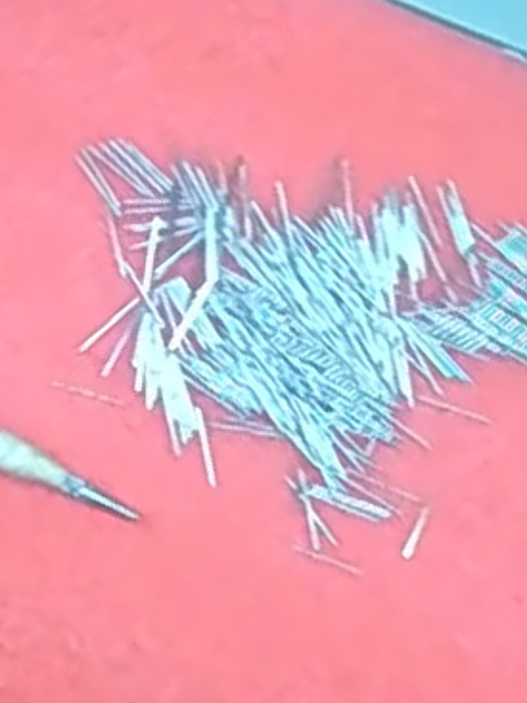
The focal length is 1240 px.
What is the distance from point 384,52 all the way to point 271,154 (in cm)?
4.7

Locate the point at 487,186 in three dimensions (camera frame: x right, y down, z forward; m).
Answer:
(0.064, -0.048, 0.360)

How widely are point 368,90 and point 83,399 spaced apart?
0.400ft

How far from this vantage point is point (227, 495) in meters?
0.339

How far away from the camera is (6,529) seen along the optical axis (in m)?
0.334

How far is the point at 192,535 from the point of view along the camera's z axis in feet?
1.105

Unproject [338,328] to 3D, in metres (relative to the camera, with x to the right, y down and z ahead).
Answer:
(0.021, -0.007, 0.348)

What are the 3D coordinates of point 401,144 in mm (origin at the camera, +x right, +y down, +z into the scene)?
(40, -60, 359)

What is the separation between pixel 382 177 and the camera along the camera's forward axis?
1.169 ft

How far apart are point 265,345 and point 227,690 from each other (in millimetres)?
91

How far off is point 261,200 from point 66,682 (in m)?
0.141

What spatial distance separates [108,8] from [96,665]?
0.186 m

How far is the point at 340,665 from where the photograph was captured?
0.334 meters

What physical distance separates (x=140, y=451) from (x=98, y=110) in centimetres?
9.9

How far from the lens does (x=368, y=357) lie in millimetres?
348

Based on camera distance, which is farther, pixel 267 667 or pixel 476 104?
pixel 476 104

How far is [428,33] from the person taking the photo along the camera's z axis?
369 mm

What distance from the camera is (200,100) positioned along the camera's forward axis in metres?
0.356

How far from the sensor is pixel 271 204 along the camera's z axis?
353mm
